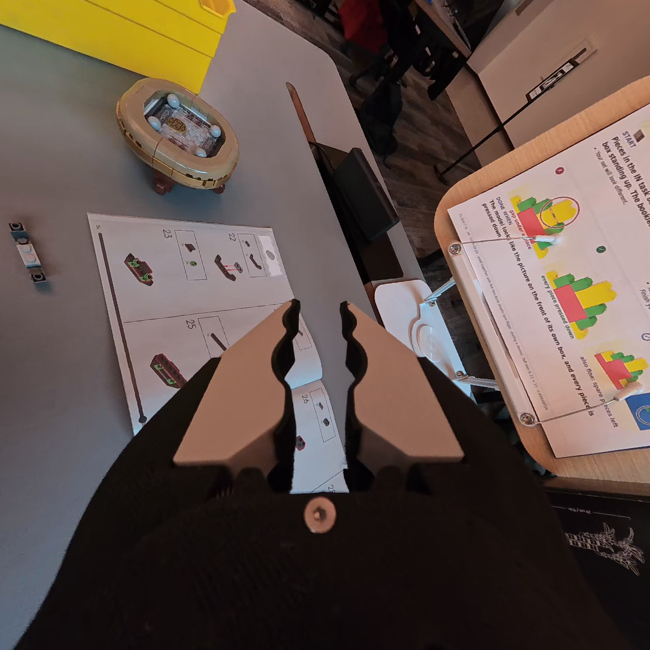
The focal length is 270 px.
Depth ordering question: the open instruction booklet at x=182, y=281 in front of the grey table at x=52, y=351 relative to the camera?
No.
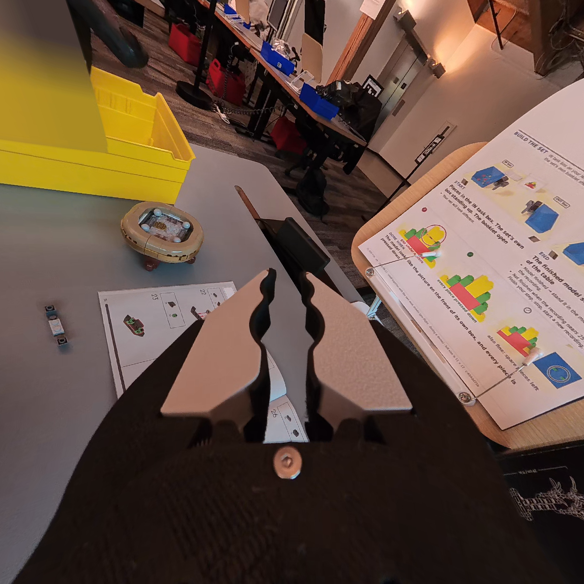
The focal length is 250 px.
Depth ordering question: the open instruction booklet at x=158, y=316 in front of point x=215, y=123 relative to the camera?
Yes.
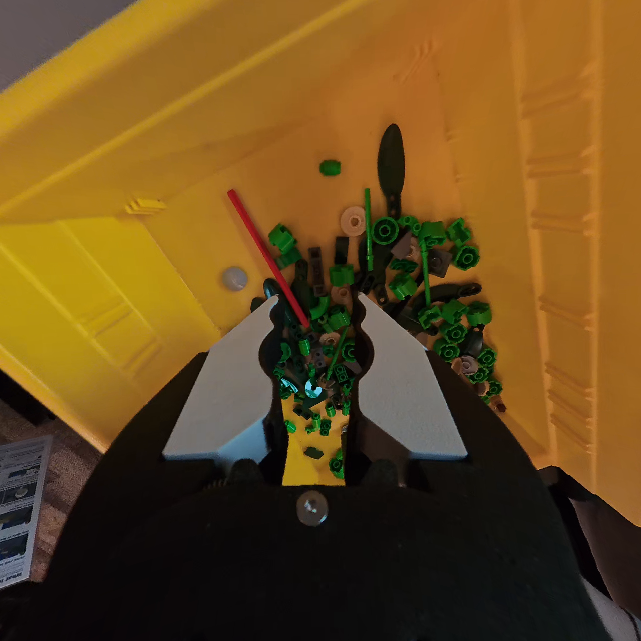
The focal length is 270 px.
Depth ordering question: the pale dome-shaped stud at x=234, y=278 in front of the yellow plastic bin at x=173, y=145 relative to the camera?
No.
